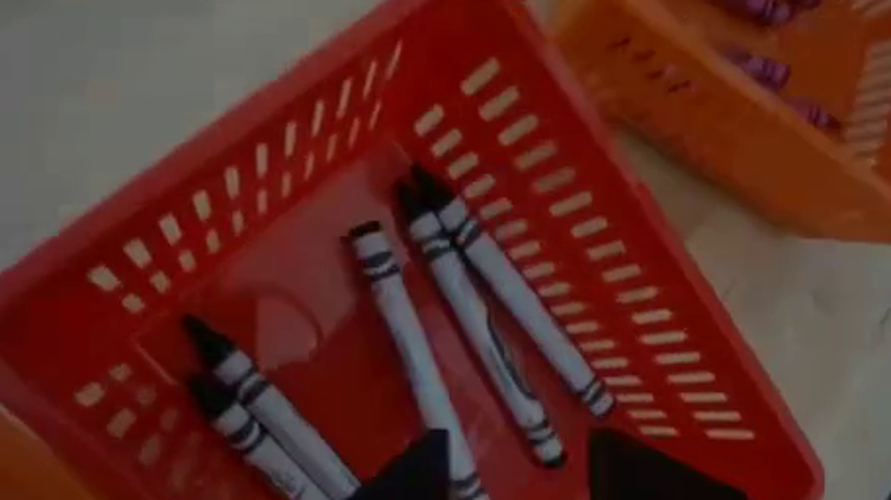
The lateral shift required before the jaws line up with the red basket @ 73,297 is 3 inches left.
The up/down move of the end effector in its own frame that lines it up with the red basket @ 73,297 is 1 inch up.
